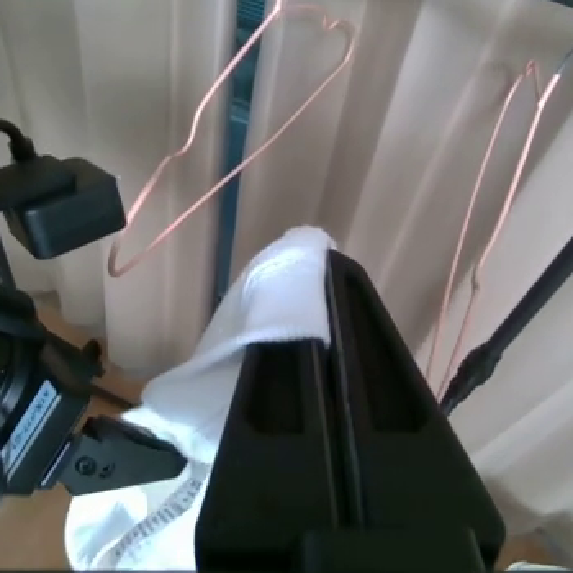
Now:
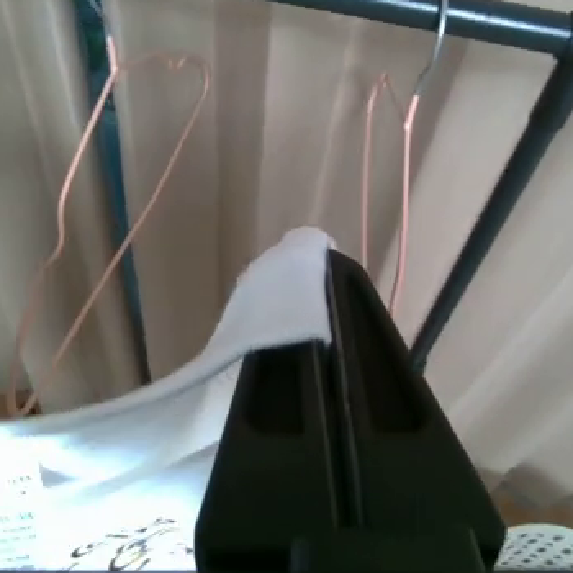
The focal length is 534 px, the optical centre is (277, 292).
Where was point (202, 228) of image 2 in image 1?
[303, 199]
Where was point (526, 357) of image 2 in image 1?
out of view
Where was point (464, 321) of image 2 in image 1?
[538, 345]
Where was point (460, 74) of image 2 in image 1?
out of view
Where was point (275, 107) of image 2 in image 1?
[405, 89]
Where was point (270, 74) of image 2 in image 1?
[409, 55]
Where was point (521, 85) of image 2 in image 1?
out of view
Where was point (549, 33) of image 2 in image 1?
out of view
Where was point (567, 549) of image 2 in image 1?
out of view
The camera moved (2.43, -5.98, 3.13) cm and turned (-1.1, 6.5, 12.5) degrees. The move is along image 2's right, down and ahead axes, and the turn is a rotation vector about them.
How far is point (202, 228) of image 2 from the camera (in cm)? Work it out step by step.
In image 1: (303, 199)
Lens distortion: small
Corrected for the turn = (303, 199) rotated by (1.1, -6.5, -12.5) degrees = (221, 191)
Disparity in y = 191 - 228 = -37 px
Pixels from centre = 191 - 292 = -101 px
Depth = (focal length * move down - pixels from centre * move ahead) / disparity = (534 * (-5.98) - (-101) * 3.13) / (-37) = (-3193.32 - (-316.13)) / (-37) = -2877.19 / (-37) = 77.8 cm
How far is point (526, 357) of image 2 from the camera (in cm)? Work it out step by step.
In image 1: out of view, so can't triangulate
Estimated depth ≈ 91.1 cm
